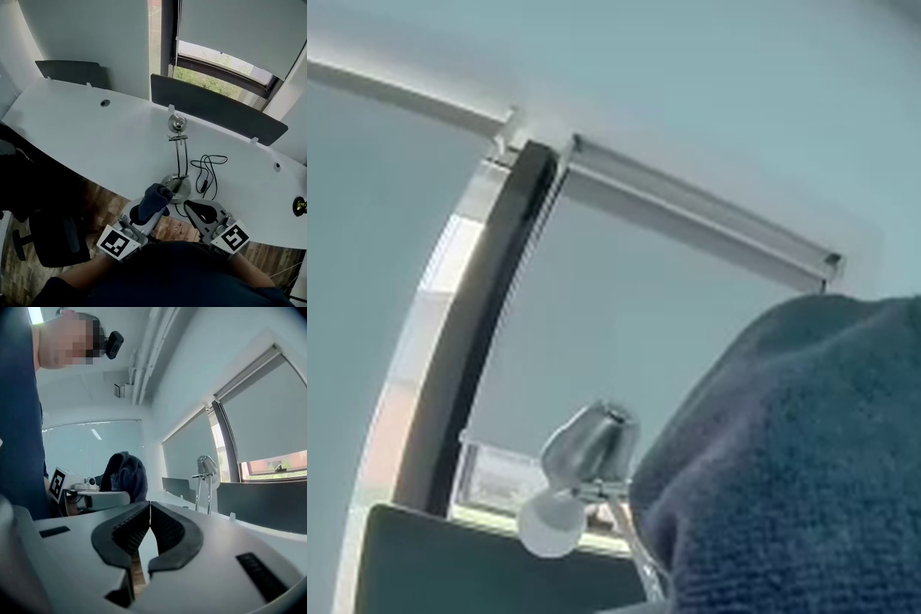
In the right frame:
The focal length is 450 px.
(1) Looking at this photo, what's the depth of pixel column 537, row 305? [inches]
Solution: The depth is 40.0 inches.
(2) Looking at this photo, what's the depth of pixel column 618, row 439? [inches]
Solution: The depth is 11.5 inches.
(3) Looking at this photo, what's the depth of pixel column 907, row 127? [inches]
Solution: The depth is 44.0 inches.
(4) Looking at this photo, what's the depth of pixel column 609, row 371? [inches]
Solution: The depth is 38.8 inches.
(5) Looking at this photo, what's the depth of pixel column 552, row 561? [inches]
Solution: The depth is 23.7 inches.
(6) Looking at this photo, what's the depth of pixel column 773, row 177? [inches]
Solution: The depth is 38.7 inches.
